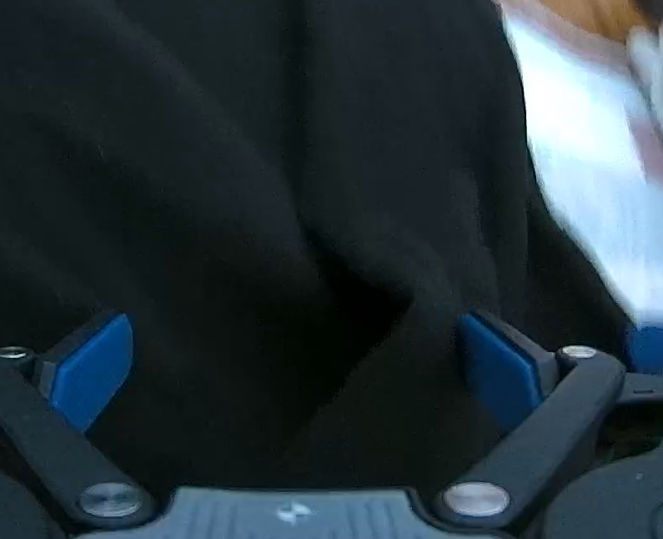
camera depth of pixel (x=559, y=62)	0.371 meters
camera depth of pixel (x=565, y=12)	0.422 meters
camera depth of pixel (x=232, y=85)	0.208 meters
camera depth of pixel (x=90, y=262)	0.169 meters
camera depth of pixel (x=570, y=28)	0.408 meters
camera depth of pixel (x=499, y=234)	0.227 meters
